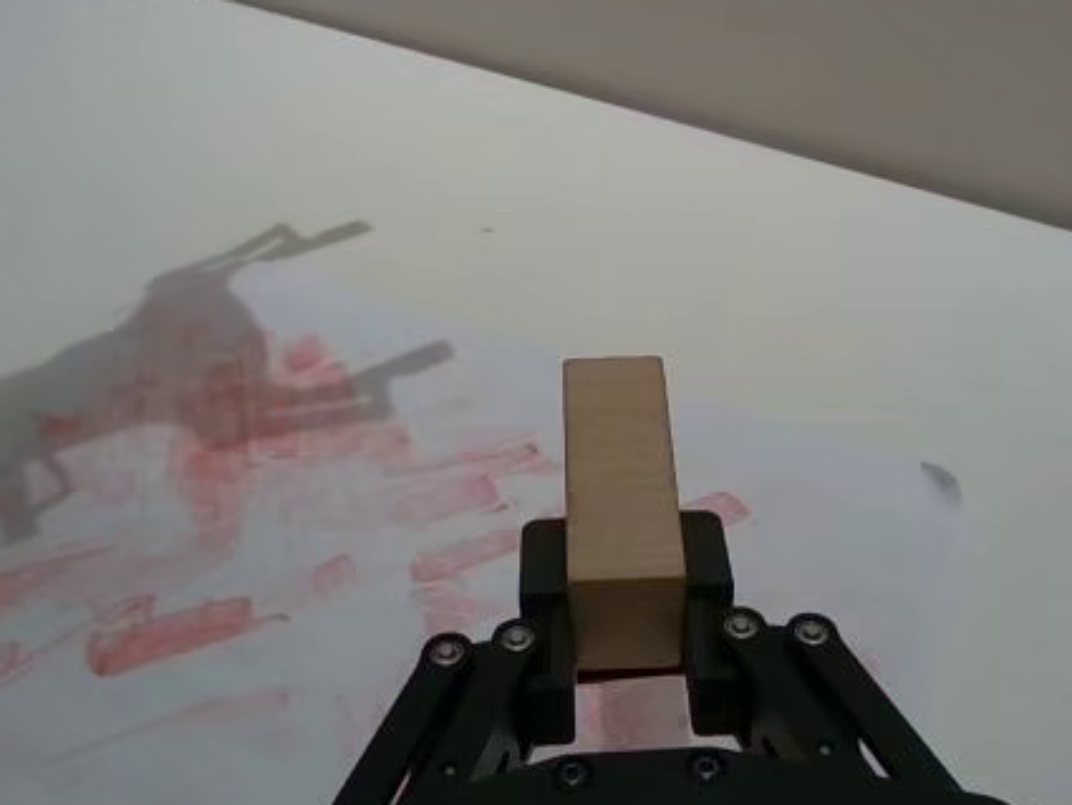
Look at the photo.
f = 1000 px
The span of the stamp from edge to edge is two centimetres.
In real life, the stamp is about five centimetres long.
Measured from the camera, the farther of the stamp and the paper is the paper.
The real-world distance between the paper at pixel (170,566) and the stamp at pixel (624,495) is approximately nineteen centimetres.
